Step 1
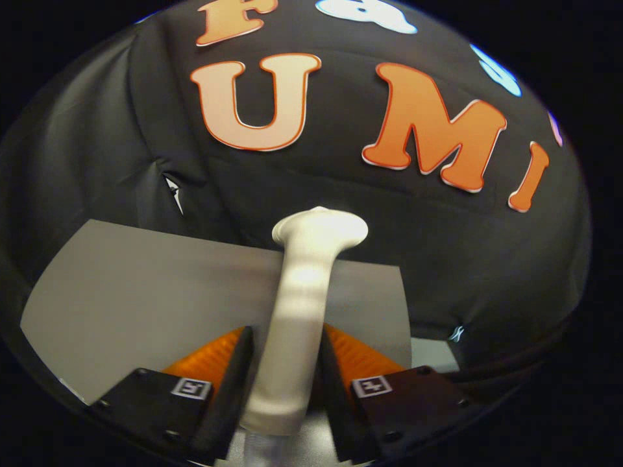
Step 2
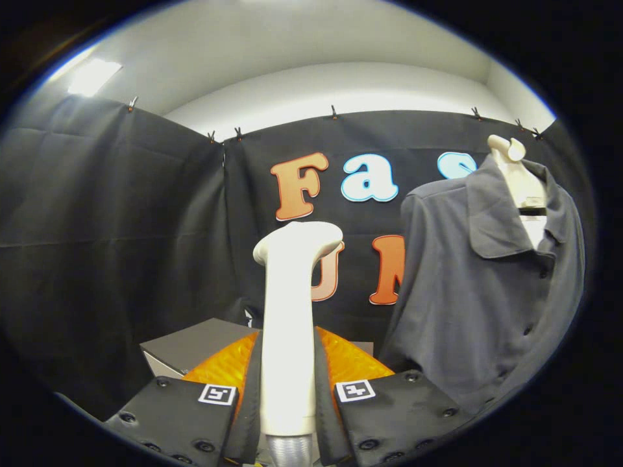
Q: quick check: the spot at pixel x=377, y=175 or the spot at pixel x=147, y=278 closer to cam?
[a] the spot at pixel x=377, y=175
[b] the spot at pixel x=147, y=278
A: b
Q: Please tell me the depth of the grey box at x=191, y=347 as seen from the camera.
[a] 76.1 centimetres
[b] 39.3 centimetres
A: b
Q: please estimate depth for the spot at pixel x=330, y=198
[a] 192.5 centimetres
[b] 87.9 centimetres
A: b
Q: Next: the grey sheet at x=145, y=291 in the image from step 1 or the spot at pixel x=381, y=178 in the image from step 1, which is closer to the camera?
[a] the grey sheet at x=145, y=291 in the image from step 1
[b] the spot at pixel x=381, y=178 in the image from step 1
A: a
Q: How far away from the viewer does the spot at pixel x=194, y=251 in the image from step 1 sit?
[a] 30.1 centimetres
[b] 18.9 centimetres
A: b
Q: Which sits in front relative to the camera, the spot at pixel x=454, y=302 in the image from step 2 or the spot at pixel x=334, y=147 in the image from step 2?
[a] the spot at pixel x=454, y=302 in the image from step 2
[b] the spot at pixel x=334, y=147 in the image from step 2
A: a
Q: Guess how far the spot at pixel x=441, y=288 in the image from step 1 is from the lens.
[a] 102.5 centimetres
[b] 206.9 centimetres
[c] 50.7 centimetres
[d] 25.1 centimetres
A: c
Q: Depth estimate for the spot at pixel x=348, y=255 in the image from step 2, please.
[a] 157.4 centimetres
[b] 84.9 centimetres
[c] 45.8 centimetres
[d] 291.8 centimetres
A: b
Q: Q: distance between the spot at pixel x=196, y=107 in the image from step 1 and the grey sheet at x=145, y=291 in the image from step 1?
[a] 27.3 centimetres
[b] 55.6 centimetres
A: b
